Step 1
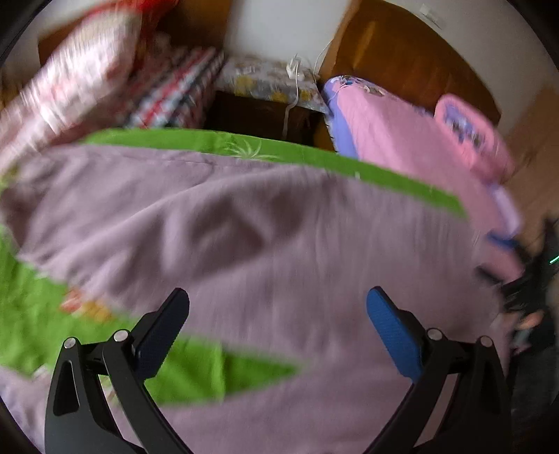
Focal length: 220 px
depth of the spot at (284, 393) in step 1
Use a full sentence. From where the picture was taken, the spot at (284, 393) in step 1 is about 15cm away.
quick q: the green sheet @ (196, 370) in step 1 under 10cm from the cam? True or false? False.
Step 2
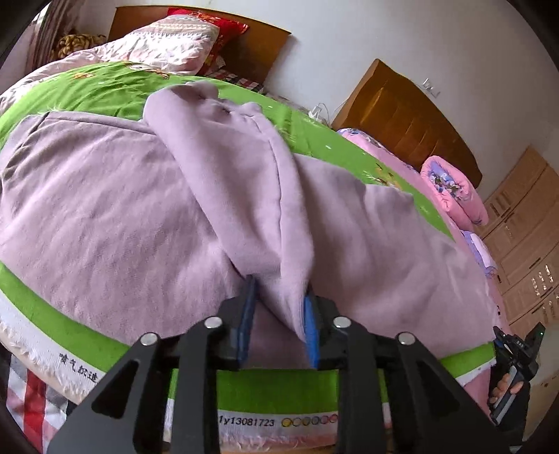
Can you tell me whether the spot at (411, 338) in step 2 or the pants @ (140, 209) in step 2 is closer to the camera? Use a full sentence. Between the spot at (411, 338) in step 2 and the pants @ (140, 209) in step 2, the one more in the foreground is the spot at (411, 338) in step 2.
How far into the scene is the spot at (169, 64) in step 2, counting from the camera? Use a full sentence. The distance between the lens and the spot at (169, 64) in step 2 is 64cm.
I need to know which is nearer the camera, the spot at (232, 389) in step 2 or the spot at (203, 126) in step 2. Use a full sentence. For the spot at (232, 389) in step 2 versus the spot at (203, 126) in step 2, closer to the camera is the spot at (232, 389) in step 2.
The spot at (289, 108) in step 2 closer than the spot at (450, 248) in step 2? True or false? False.
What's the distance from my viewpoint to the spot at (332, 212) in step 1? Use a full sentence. The depth of the spot at (332, 212) in step 1 is 26cm.
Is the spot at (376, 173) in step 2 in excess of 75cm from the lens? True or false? False.
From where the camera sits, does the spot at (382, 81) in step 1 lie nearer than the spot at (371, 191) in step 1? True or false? False.
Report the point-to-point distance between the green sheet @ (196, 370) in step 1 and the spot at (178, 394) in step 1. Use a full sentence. The Euclidean distance from the green sheet @ (196, 370) in step 1 to the spot at (178, 394) in step 1 measures 3cm.
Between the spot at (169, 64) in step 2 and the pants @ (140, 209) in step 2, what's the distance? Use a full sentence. The distance from the spot at (169, 64) in step 2 to the pants @ (140, 209) in step 2 is 96cm.
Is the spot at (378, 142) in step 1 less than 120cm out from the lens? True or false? True.
